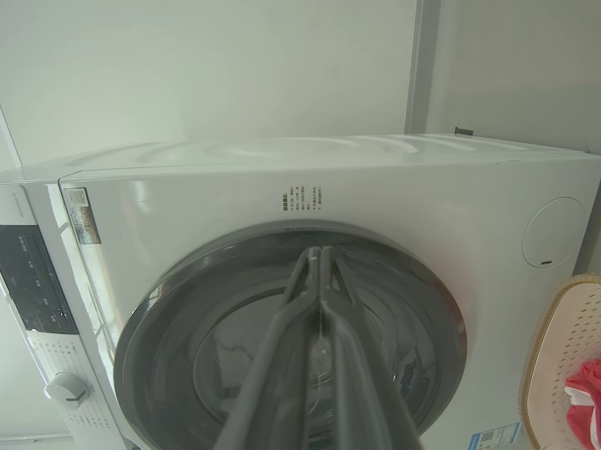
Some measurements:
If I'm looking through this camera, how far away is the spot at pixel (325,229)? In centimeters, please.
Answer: 35.6 centimeters
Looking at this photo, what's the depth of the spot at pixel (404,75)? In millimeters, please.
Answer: 904 millimeters
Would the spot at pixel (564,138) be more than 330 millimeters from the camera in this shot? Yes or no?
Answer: yes
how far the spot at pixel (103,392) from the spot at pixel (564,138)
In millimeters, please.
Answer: 840 millimeters
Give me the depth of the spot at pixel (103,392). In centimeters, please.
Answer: 45.7 centimeters
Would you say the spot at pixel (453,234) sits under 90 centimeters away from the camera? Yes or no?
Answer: yes
